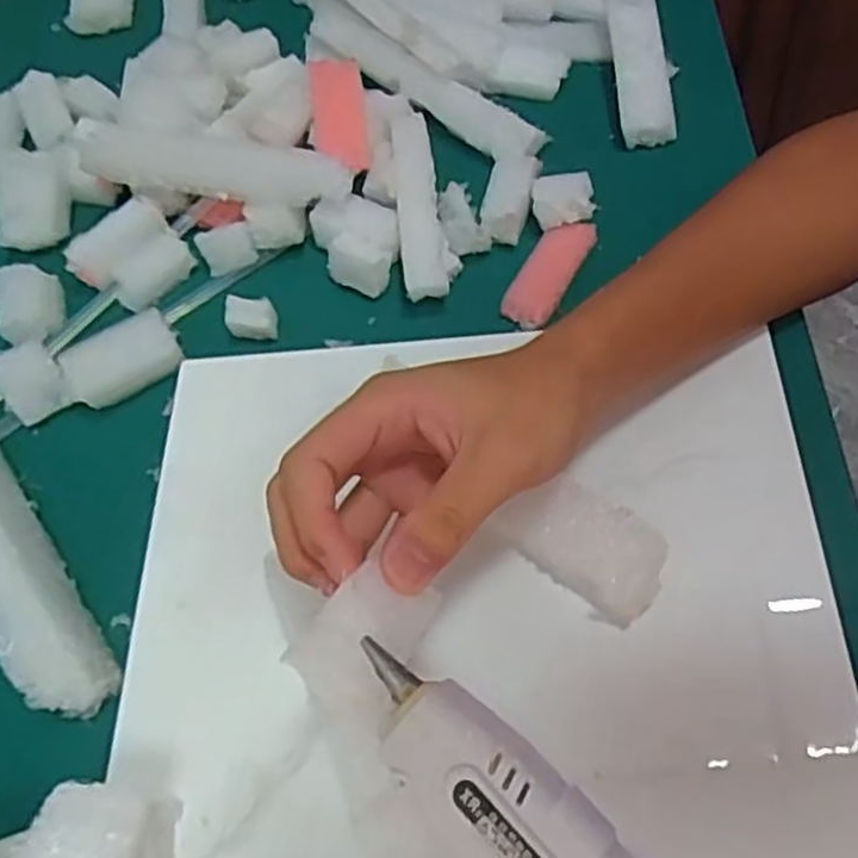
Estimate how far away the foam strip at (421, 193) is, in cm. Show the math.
Endpoints: (410, 105), (434, 300)
Physical span ~ 10.6 cm
Span in pixels = sqrt((434 - 410)**2 + (300 - 105)**2) = 196 px
Focal length ~ 860 px
Depth = focal length * physical span / span in pixels = 860 * 10.6 / 196 = 46.5 cm
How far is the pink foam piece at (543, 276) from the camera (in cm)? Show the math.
Endpoints: (585, 221), (519, 327)
Physical span ~ 6.8 cm
Span in pixels = sqrt((585 - 519)**2 + (327 - 221)**2) = 125 px
Depth = focal length * physical span / span in pixels = 860 * 6.8 / 125 = 46.8 cm
